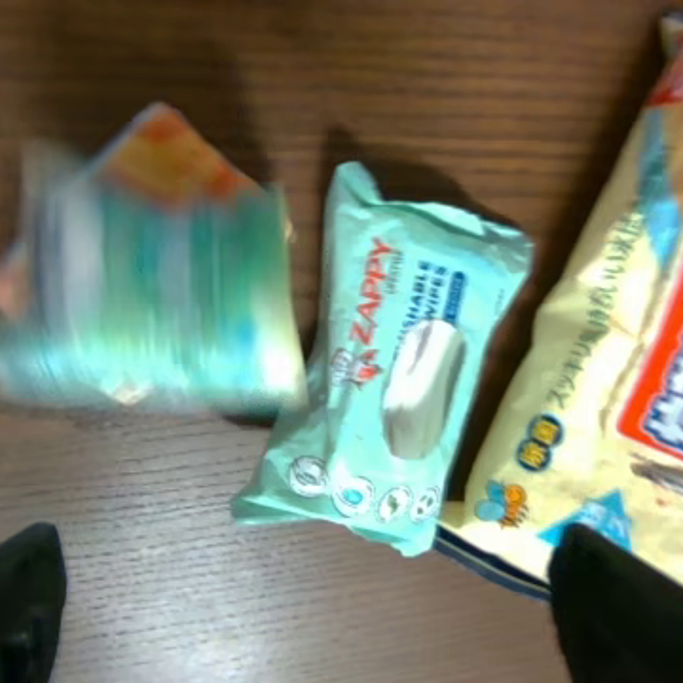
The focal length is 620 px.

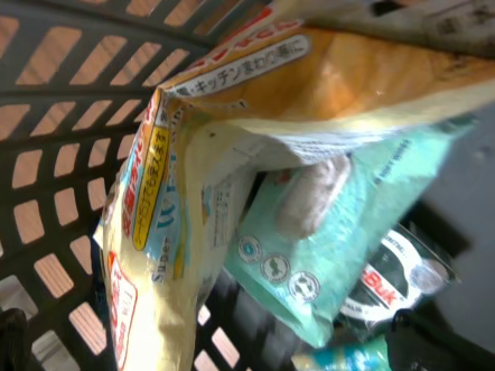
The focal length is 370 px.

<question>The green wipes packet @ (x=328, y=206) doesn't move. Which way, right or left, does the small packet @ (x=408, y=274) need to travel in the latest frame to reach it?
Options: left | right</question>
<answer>left</answer>
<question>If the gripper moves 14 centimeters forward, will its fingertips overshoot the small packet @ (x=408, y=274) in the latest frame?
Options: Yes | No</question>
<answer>Yes</answer>
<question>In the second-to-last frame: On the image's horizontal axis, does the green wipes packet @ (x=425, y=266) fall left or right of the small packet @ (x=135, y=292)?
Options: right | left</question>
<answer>right</answer>
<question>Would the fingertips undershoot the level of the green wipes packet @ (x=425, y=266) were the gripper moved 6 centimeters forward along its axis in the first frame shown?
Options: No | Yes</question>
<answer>Yes</answer>
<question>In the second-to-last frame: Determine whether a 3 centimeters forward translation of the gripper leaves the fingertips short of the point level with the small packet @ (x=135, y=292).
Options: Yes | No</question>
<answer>Yes</answer>
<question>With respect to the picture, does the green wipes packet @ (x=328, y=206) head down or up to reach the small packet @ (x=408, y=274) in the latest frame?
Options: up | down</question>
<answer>down</answer>
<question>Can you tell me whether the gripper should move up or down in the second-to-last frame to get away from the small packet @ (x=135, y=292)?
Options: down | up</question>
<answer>down</answer>
